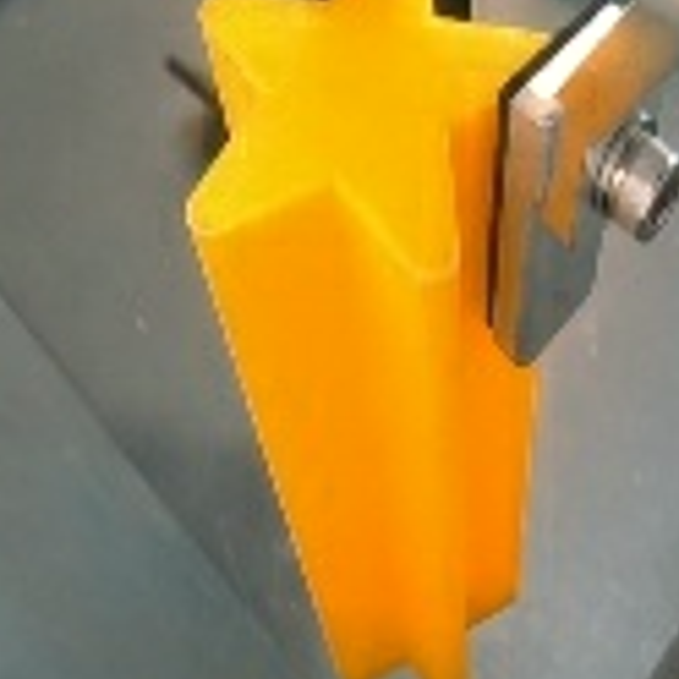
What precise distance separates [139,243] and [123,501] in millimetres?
133

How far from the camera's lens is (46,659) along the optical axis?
269 millimetres

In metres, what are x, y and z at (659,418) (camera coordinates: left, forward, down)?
(-0.139, 0.359, 0.026)

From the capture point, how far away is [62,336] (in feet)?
1.39

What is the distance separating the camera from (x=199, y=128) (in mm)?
483

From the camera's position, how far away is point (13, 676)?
25.8 centimetres

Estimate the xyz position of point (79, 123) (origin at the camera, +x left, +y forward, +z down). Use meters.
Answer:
(0.146, 0.497, -0.091)

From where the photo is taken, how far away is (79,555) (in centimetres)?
31.0

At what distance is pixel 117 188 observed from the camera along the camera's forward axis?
0.47 metres

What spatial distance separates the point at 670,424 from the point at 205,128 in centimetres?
27.4

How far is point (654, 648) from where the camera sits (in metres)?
0.31

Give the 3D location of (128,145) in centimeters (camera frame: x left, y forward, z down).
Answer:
(11.5, 48.3, -8.0)

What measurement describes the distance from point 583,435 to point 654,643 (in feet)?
0.24

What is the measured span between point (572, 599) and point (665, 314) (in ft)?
0.39

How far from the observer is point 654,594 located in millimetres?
323

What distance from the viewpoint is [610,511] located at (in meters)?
0.34
